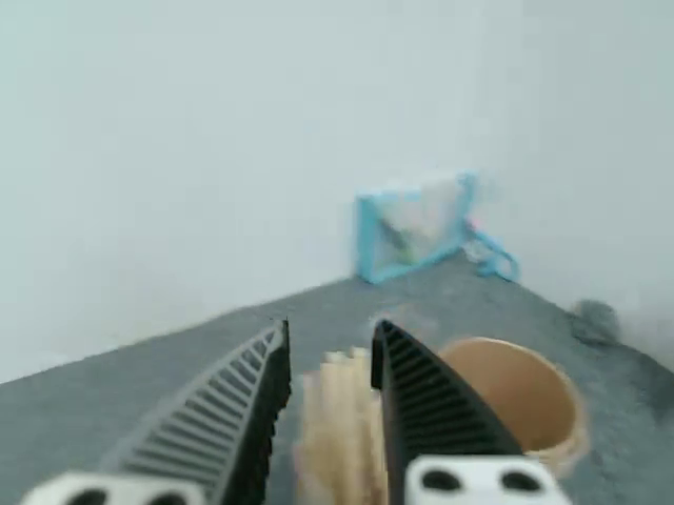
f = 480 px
What's the distance from my viewpoint to the point at [75, 417]?
(1) 70.9 cm (2) 33.1 cm
Answer: 2
Please tell me the depth of the point at [222, 416] as seen from the camera.
(1) 4.4 cm (2) 8.7 cm
Answer: 2
what is distance of the point at [35, 451] to the camera
(1) 61.6 cm (2) 30.8 cm
Answer: 2
